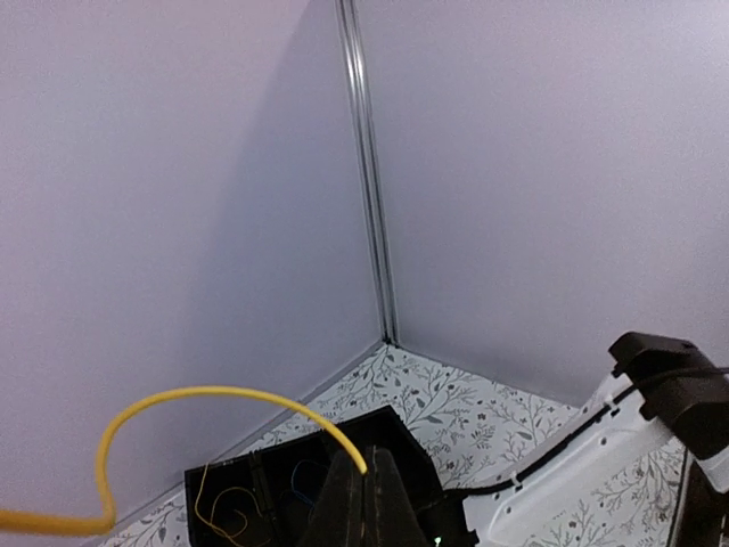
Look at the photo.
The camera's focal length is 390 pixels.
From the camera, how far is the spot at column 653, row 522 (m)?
about 0.371 metres
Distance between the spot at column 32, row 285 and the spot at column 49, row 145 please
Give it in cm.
about 18.7 centimetres
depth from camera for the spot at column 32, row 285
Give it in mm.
about 390 millimetres
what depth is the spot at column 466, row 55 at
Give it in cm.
about 58.9 centimetres
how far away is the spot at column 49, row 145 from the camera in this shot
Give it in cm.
about 37.7 centimetres
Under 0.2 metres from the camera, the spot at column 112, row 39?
no
